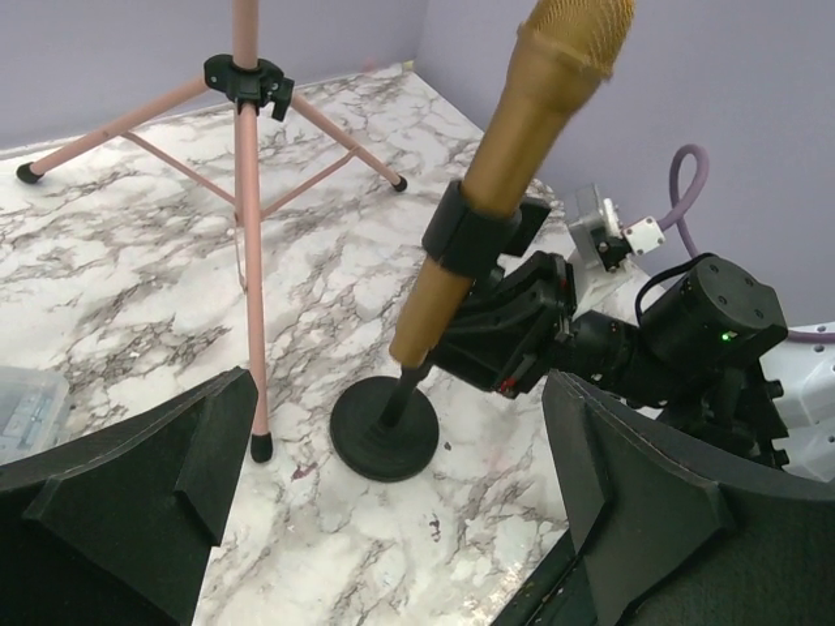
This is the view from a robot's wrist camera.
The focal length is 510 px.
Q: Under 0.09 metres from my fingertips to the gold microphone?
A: nope
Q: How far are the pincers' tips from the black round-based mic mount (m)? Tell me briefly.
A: Something like 0.353 metres.
